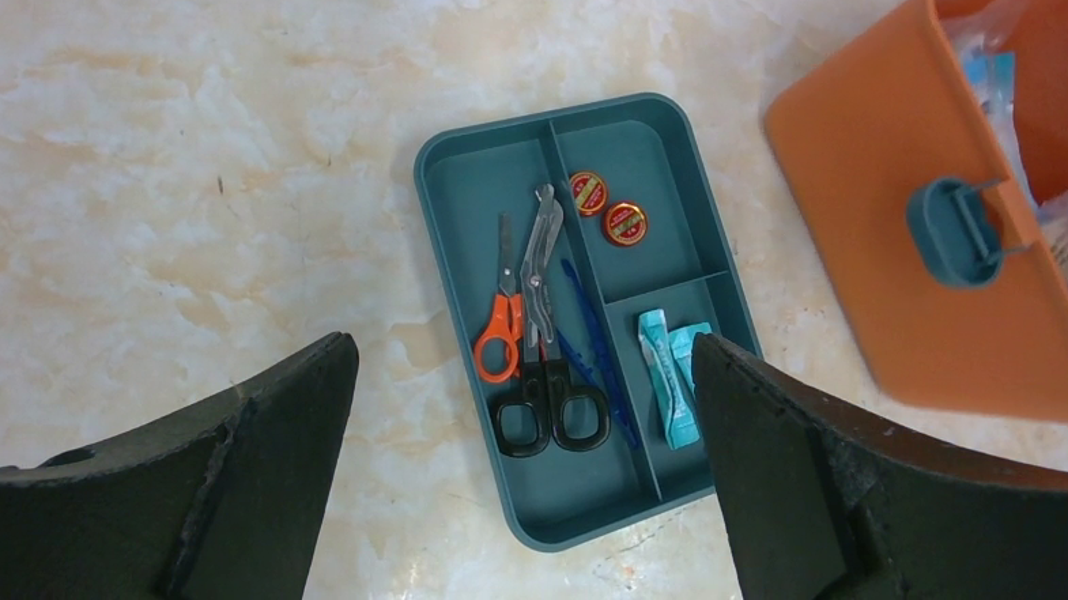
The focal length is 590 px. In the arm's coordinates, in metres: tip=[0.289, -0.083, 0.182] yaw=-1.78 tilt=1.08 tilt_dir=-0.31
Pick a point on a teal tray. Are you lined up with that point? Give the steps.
Teal tray: at (573, 494)
Spot straight below the gripper: (468, 371)
Gap right in the image ≈ 0.058 m
Gap up in the image ≈ -0.063 m
Image right, in the arm's axes = (cos(yaw), sin(yaw)) = (cos(-1.78), sin(-1.78)) = (-0.208, -0.978)
Image up, in the arm's axes = (-sin(yaw), cos(yaw)) = (0.978, -0.208)
Move = gap right × image right + gap up × image up = 0.058 × (-0.208, -0.978) + (-0.063) × (0.978, -0.208) = (-0.074, -0.044) m
Goal = tip + move = (0.289, -0.083) + (-0.074, -0.044) = (0.215, -0.127) m
Distance to move = √((-0.074)² + (-0.044)²) = 0.086 m
Lined up (within 0.02 m)? 0.086 ≥ 0.02, so no
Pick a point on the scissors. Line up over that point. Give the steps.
Scissors: at (505, 324)
Spot straight below the gripper: (468, 371)
Gap right in the image ≈ 0.021 m
Gap up in the image ≈ 0.026 m
Image right, in the arm's axes = (cos(yaw), sin(yaw)) = (cos(-1.78), sin(-1.78)) = (-0.208, -0.978)
Image up, in the arm's axes = (-sin(yaw), cos(yaw)) = (0.978, -0.208)
Move = gap right × image right + gap up × image up = 0.021 × (-0.208, -0.978) + 0.026 × (0.978, -0.208) = (0.021, -0.026) m
Goal = tip + move = (0.289, -0.083) + (0.021, -0.026) = (0.310, -0.109) m
Distance to move = √(0.021² + (-0.026)²) = 0.033 m
Lined up before moving (within 0.02 m)? 0.033 ≥ 0.02, so no
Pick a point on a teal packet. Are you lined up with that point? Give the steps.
Teal packet: at (682, 433)
Spot straight below the gripper: (468, 371)
Gap right in the image ≈ 0.119 m
Gap up in the image ≈ -0.033 m
Image right, in the arm's axes = (cos(yaw), sin(yaw)) = (cos(-1.78), sin(-1.78)) = (-0.208, -0.978)
Image up, in the arm's axes = (-sin(yaw), cos(yaw)) = (0.978, -0.208)
Move = gap right × image right + gap up × image up = 0.119 × (-0.208, -0.978) + (-0.033) × (0.978, -0.208) = (-0.057, -0.110) m
Goal = tip + move = (0.289, -0.083) + (-0.057, -0.110) = (0.232, -0.193) m
Distance to move = √((-0.057)² + (-0.110)²) = 0.124 m
Lined up (within 0.02 m)? 0.124 ≥ 0.02, so no
